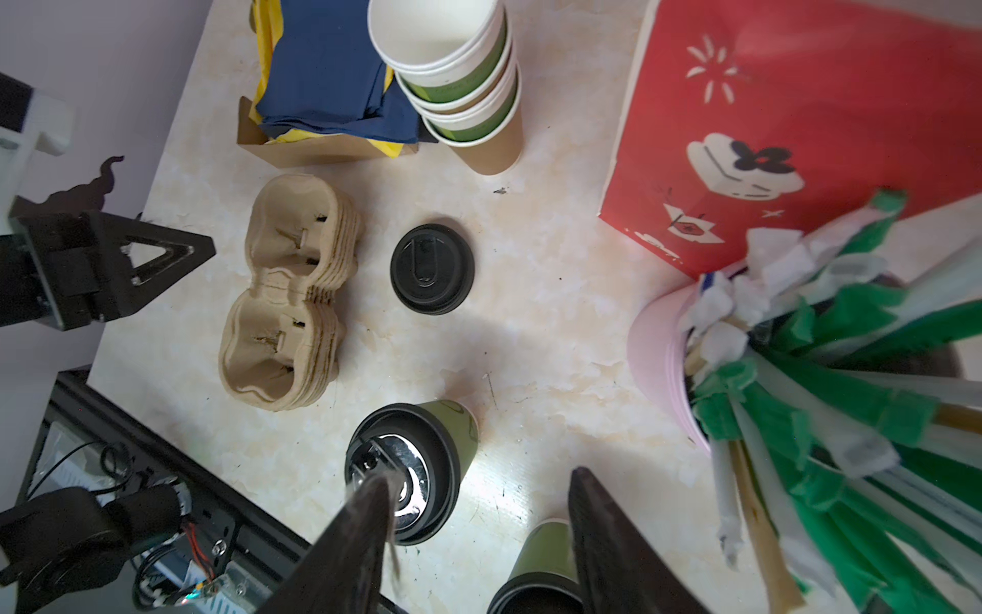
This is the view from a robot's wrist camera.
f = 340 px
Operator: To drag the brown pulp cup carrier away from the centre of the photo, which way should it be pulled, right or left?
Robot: left
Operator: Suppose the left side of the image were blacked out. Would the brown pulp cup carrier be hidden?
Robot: yes
